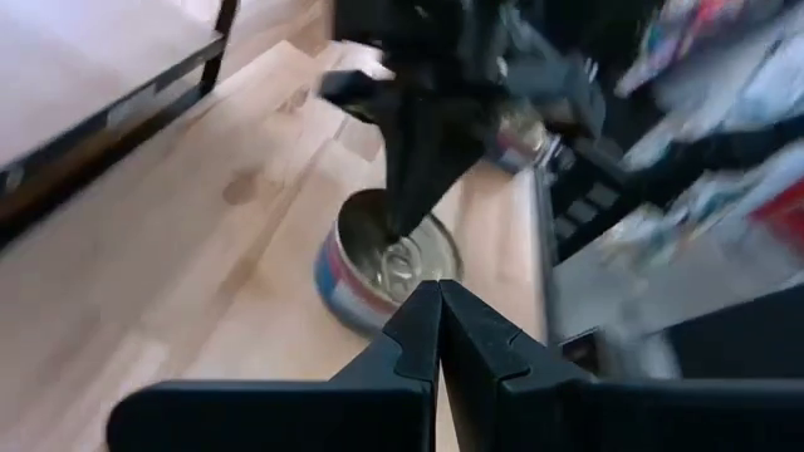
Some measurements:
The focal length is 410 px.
> does the tool need to go right to center on the black frame rail at (x=20, y=171)
(Y/N)
N
> In its own camera frame, must the tool tip rise or drop to point straight at the black frame rail at (x=20, y=171)?
Up
